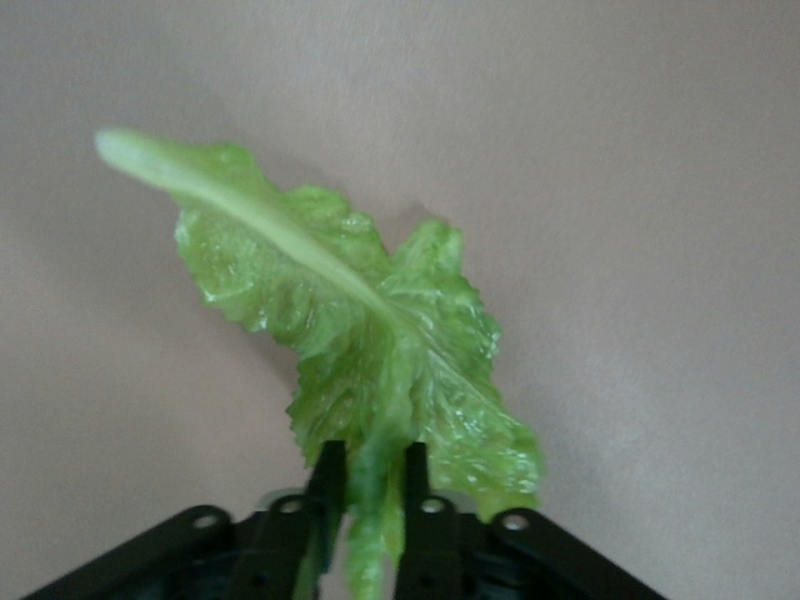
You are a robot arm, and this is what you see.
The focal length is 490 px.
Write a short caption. A black gripper holds a green lettuce leaf above a plain, pale surface.
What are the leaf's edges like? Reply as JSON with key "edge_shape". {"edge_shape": "wavy and ruffled"}
Which ways, and how much each, should the gripper shift so its fingertips land on the leaf @ x=364, y=330, in meters? Leave out the unit. Positive means right and up and forward. (-0.002, +0.055, -0.006)
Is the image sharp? No, it is somewhat soft and grainy, with dim lighting.
